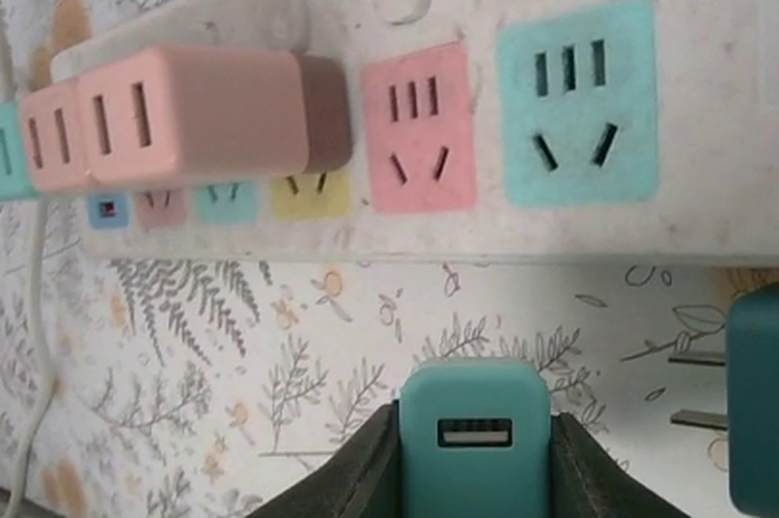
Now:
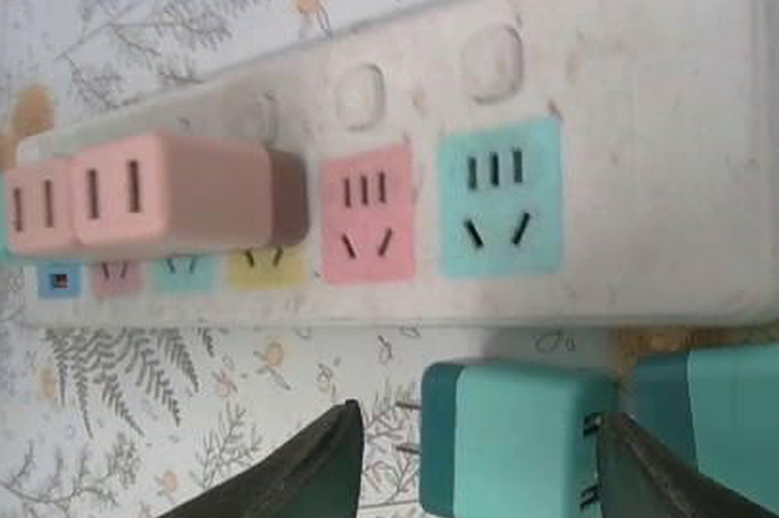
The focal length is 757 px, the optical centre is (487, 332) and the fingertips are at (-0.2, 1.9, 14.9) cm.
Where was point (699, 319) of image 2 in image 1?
out of view
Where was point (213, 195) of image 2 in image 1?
[234, 117]
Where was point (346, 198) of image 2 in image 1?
[393, 110]
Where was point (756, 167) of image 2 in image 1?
out of view
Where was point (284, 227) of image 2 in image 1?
[324, 149]
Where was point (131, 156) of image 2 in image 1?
[136, 78]
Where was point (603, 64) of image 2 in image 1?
out of view
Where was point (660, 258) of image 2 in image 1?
out of view
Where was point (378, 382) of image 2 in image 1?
[446, 317]
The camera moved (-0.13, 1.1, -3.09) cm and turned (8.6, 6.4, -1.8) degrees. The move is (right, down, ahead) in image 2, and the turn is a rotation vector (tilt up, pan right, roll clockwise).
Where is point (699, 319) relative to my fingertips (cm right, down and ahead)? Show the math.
In image 1: out of view, so can't triangulate
Estimated depth ~ 15.3 cm
Right of the camera = (x - centre x) * depth / focal length = (699 - 487) * 15.3 / 757 = 4.3 cm
Down from the camera = (y - centre y) * depth / focal length = (319 - 332) * 15.3 / 757 = -0.3 cm
From the fingertips = (right, down, depth) - fingertips = (4.3, -0.3, 15.3) - (-0.2, 1.9, 14.9) = (4.5, -2.2, 0.4) cm
Between the fingers? no
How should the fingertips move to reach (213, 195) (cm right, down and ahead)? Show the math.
In image 1: (234, 117)
Lens distortion: small
With the camera's turn undone = (234, 117) rotated by (-8.6, -6.4, 1.8) degrees = (151, 220)
Parallax in x = 151 - 213 = -62 px
Pixels from centre = 151 - 487 = -336 px
Depth = (focal length * move right - pixels from centre * move ahead) / parallax = (757 * (-0.13) - (-336) * (-3.09)) / (-62) = (-98.41 - 1038.24) / (-62) = -1136.65 / (-62) = 18.3 cm
Right of the camera = (x - centre x) * depth / focal length = (213 - 487) * 18.3 / 757 = -6.6 cm
Down from the camera = (y - centre y) * depth / focal length = (195 - 332) * 18.3 / 757 = -3.3 cm
From the fingertips = (right, down, depth) - fingertips = (-6.6, -3.3, 18.3) - (-0.2, 1.9, 14.9) = (-6.4, -5.2, 3.4) cm
Between the fingers? no
